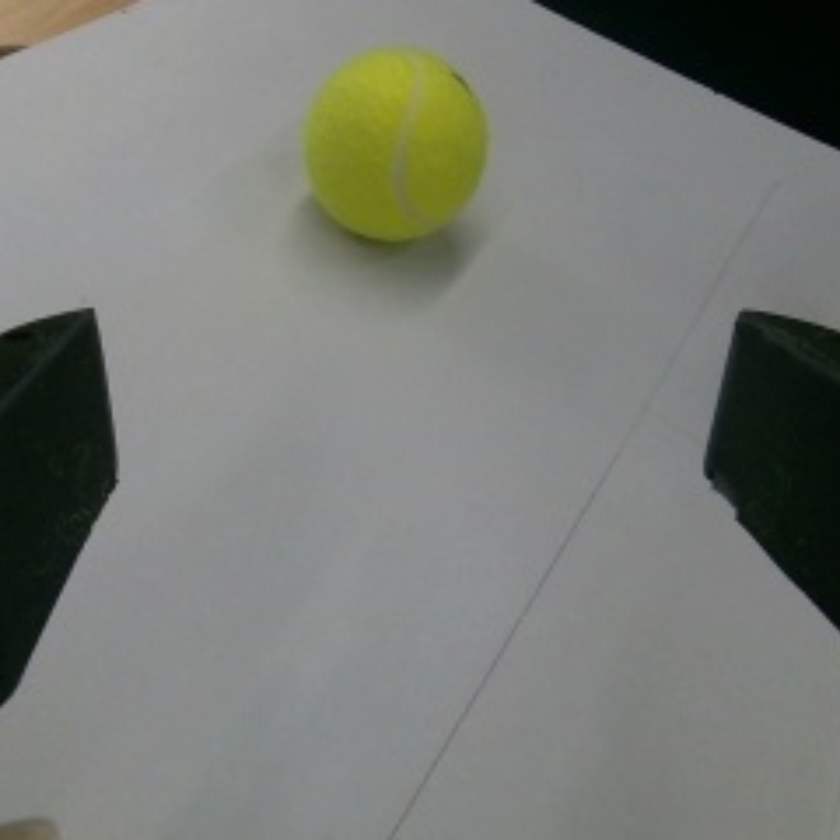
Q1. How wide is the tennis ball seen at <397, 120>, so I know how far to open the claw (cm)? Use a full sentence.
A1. For the tennis ball seen at <397, 120>, the width is 6.3 cm.

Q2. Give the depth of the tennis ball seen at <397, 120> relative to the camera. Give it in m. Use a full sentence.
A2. From the lens, the tennis ball seen at <397, 120> is about 0.247 m away.

